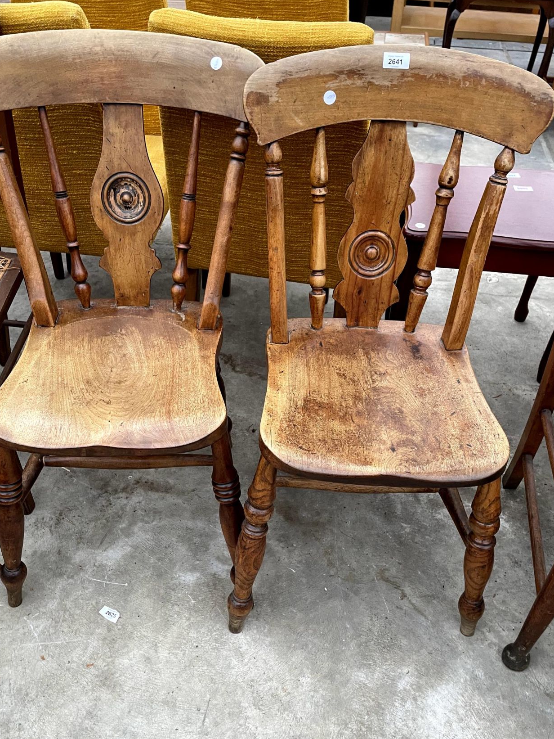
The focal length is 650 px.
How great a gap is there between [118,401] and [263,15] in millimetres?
1638

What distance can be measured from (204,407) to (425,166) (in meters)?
1.04

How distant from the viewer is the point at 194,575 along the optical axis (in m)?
1.48

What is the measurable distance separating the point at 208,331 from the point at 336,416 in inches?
13.9

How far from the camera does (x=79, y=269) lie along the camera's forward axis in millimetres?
1390

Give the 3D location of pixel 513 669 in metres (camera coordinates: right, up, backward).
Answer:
(0.48, -0.61, -1.33)

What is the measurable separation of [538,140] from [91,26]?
2.53 metres

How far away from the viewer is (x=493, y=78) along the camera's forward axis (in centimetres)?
114

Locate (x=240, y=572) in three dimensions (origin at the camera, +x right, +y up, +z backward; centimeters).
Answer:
(-7, -40, -128)

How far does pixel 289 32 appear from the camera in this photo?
135 centimetres

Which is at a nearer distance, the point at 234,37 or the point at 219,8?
the point at 234,37

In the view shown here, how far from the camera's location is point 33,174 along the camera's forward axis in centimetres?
170

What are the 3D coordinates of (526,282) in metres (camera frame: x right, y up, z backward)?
(0.83, 0.29, -2.18)

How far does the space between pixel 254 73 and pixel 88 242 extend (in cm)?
87

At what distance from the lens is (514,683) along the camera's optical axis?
4.30ft

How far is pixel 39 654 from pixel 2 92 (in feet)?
3.64

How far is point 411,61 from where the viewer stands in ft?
3.80

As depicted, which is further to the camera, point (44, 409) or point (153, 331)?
point (153, 331)

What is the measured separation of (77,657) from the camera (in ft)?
4.30

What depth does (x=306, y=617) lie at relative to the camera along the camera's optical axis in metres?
1.41

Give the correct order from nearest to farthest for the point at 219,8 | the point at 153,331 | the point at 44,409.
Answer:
the point at 44,409 → the point at 153,331 → the point at 219,8

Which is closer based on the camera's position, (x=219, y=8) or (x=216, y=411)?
(x=216, y=411)

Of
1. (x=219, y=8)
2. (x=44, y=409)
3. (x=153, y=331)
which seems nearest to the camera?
(x=44, y=409)
